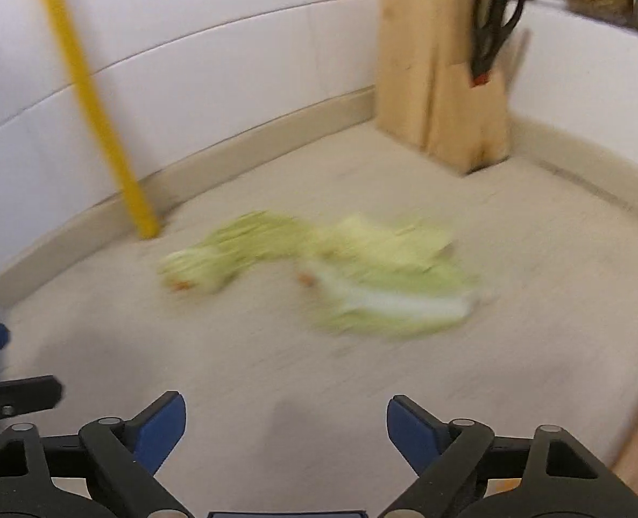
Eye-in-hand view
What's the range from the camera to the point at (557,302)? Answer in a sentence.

The scene depth at the point at (557,302) is 22.8 centimetres.

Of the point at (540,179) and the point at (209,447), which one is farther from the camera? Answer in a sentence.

Checking the point at (209,447) against the point at (540,179), the farther from the camera turns out to be the point at (540,179).

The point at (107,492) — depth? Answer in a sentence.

From the lens, the point at (107,492) is about 5.7 centimetres away.

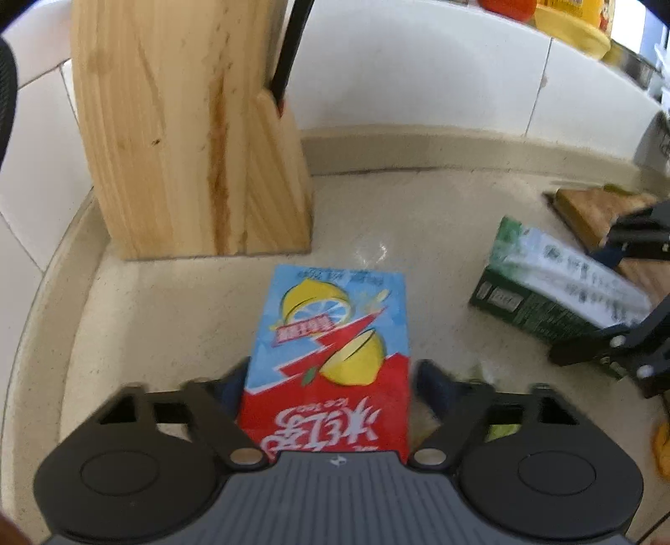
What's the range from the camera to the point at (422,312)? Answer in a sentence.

The scene depth at the point at (422,312) is 18.0 centimetres.

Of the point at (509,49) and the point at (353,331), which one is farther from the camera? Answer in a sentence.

Checking the point at (353,331) against the point at (509,49), the farther from the camera turns out to be the point at (509,49).

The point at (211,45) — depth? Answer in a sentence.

From the lens, the point at (211,45) is about 9.7 centimetres away.

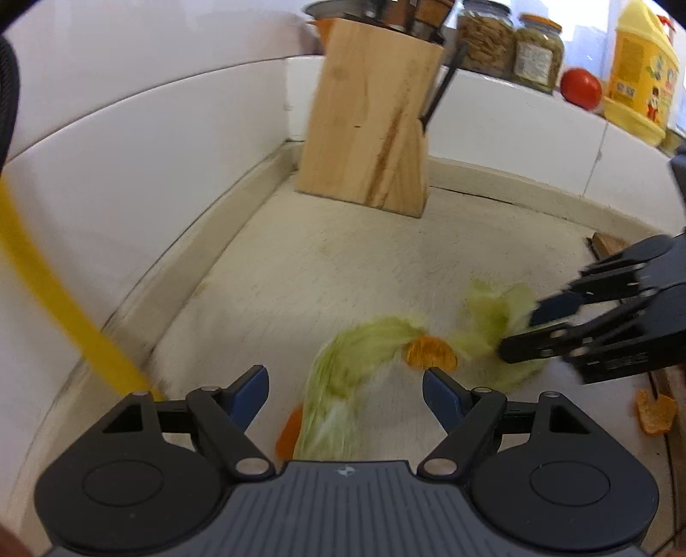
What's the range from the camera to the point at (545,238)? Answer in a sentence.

The scene depth at the point at (545,238) is 33.6 centimetres.

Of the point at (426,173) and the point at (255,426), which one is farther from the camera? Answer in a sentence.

Checking the point at (255,426) against the point at (426,173), the farther from the camera turns out to be the point at (426,173).

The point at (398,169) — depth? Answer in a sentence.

From the lens, the point at (398,169) is about 31.2 centimetres away.

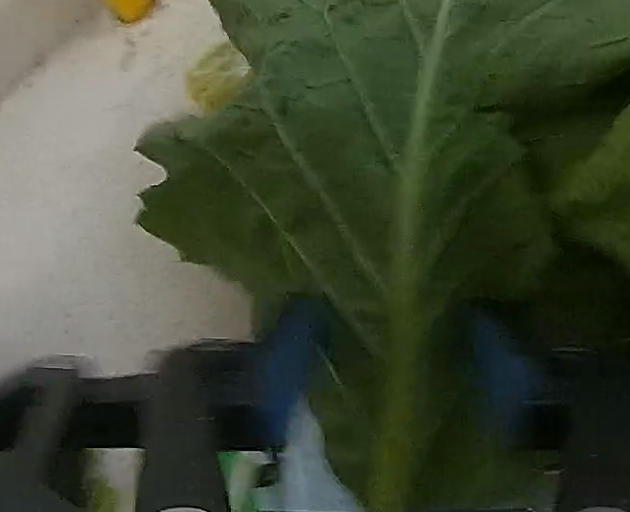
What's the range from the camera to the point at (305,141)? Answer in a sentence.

The scene depth at the point at (305,141) is 13.5 centimetres.

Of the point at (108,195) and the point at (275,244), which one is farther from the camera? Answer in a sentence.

Checking the point at (275,244) against the point at (108,195), the farther from the camera turns out to be the point at (108,195).

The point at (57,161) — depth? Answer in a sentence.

From the lens, the point at (57,161) is about 28.7 centimetres away.

